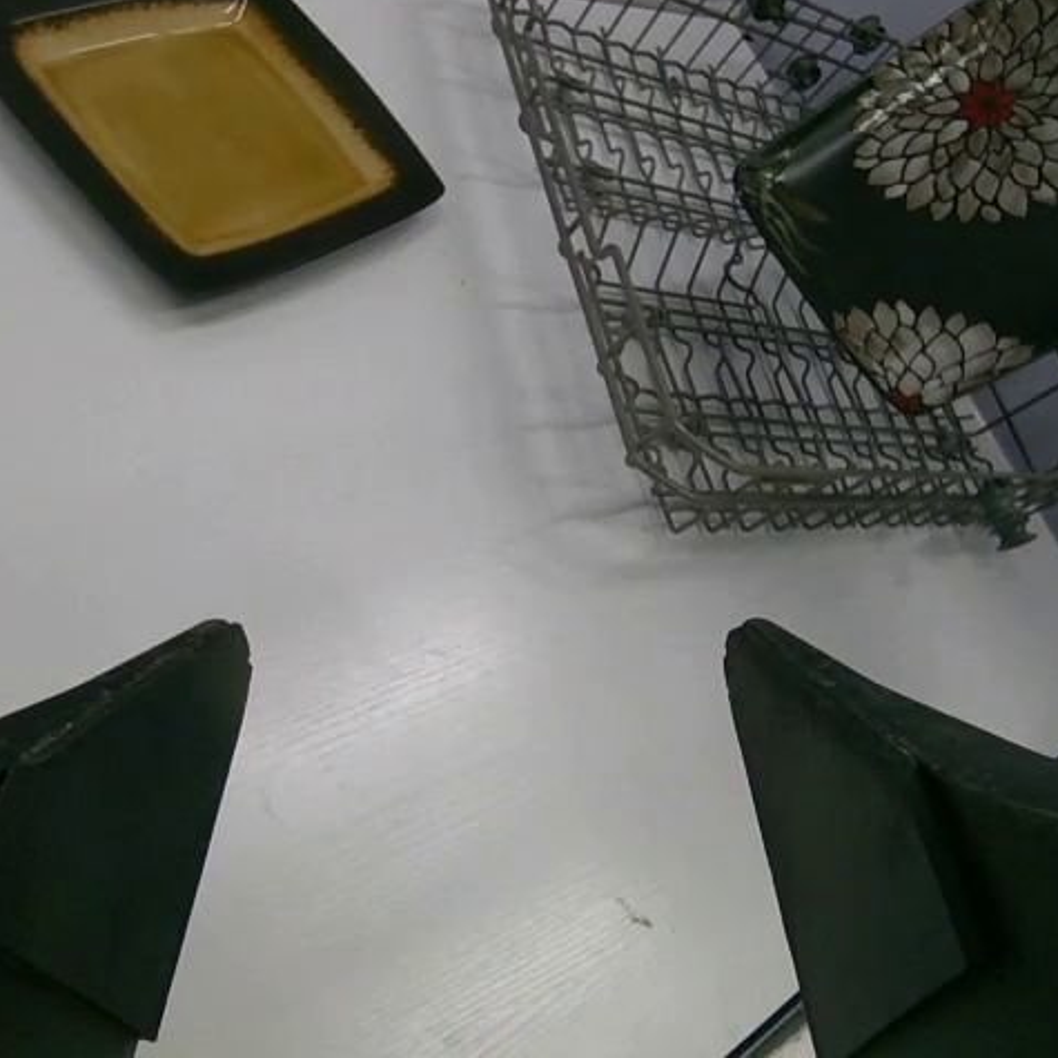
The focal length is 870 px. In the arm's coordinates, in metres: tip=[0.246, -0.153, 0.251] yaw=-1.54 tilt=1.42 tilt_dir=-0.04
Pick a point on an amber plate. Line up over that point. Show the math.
Amber plate: at (206, 116)
Spot straight below the gripper: (233, 848)
Offset right in the image ≈ -0.078 m
Offset up in the image ≈ 0.372 m
Image right, in the arm's axes = (cos(yaw), sin(yaw)) = (cos(-1.54), sin(-1.54)) = (0.031, -1.000)
Image up, in the arm's axes = (-sin(yaw), cos(yaw)) = (1.000, 0.031)
Move = offset right * image right + offset up * image up = -0.078 * (0.031, -1.000) + 0.372 * (1.000, 0.031) = (0.370, 0.090) m
Goal = tip + move = (0.246, -0.153) + (0.370, 0.090) = (0.616, -0.063) m
Length of the move = sqrt(0.370^2 + 0.090^2) = 0.381 m
Lined up before moving (within 0.02 m)? 0.381 >= 0.02, so no
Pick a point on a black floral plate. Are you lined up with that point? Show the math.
Black floral plate: at (938, 212)
Spot straight below the gripper: (233, 848)
Offset right in the image ≈ 0.276 m
Offset up in the image ≈ 0.307 m
Image right, in the arm's axes = (cos(yaw), sin(yaw)) = (cos(-1.54), sin(-1.54)) = (0.031, -1.000)
Image up, in the arm's axes = (-sin(yaw), cos(yaw)) = (1.000, 0.031)
Move = offset right * image right + offset up * image up = 0.276 * (0.031, -1.000) + 0.307 * (1.000, 0.031) = (0.316, -0.266) m
Goal = tip + move = (0.246, -0.153) + (0.316, -0.266) = (0.562, -0.419) m
Length of the move = sqrt(0.316^2 + (-0.266)^2) = 0.413 m
Lined up (within 0.02 m)? 0.413 >= 0.02, so no
